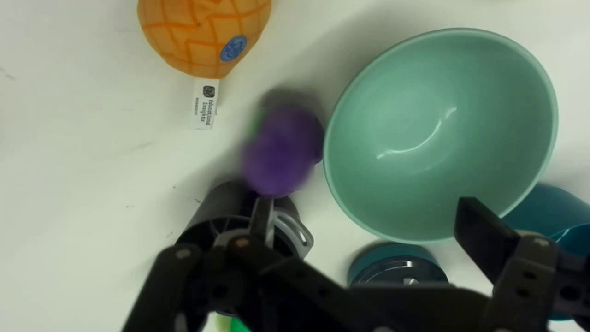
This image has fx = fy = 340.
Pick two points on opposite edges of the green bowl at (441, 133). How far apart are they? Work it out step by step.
Physical size ≈ 16.5 cm
Opposite edges: (327, 179), (552, 88)
Size in the image = √((552 − 327)² + (179 − 88)²) = 243 px
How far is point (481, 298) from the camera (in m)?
0.091
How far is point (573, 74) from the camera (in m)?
0.314
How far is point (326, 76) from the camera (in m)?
0.312
